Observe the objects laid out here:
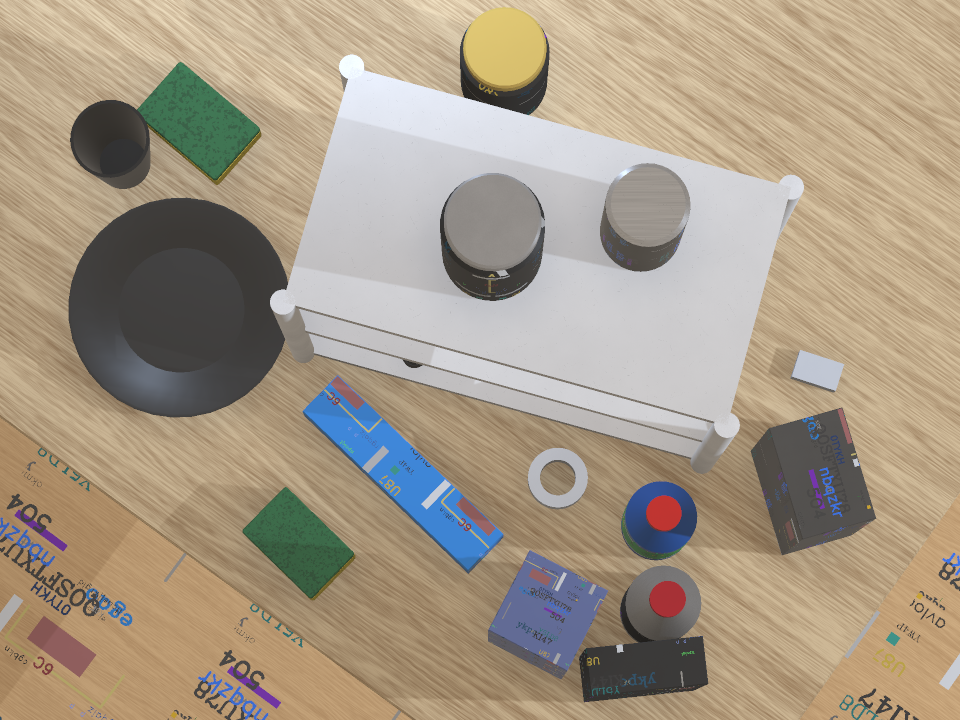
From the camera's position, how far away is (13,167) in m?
2.73

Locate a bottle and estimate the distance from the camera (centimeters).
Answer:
[658, 520], 256.0 centimeters

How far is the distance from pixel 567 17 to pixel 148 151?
41.0 cm

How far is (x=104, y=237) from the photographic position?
2.71 m

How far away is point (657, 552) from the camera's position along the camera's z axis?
102.17 inches

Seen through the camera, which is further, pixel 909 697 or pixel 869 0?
pixel 909 697

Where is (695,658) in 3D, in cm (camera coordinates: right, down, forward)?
(17.9, 24.8, 249.1)

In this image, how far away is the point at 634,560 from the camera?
2.68 meters

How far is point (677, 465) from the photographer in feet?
8.84

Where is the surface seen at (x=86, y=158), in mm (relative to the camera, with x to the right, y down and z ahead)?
(-352, -180, 2673)

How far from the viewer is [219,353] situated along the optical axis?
270.5 cm

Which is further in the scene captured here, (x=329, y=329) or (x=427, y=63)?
(x=427, y=63)

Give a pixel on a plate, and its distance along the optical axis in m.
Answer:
(177, 307), 2.711 m

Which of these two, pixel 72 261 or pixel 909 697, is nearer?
pixel 72 261

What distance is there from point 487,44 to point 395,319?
315 millimetres

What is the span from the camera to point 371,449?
104.67 inches

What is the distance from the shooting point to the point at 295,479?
269.3 centimetres

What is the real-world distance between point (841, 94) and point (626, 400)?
0.39 metres

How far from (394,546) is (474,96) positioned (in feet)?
1.34
